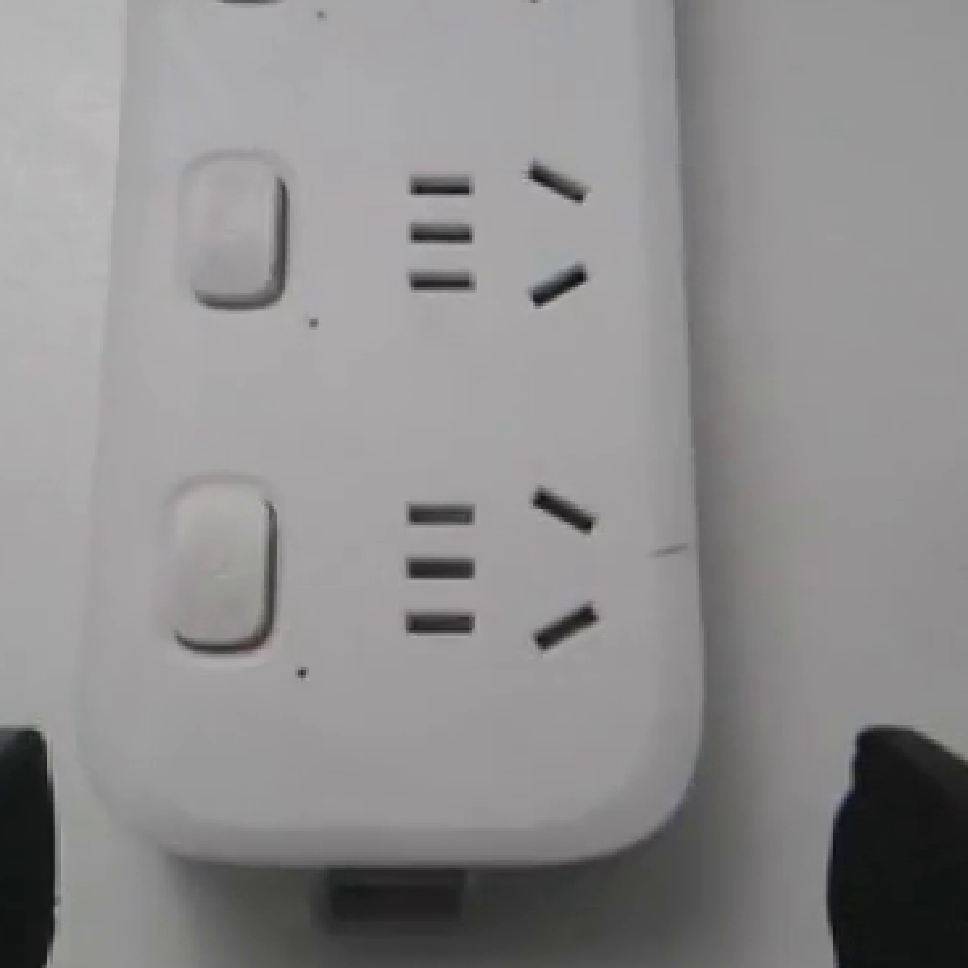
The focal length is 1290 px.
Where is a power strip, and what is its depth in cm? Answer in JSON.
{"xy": [391, 626], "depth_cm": 14.8}
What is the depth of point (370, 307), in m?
0.160
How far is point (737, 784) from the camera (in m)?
0.174
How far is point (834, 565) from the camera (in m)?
0.182
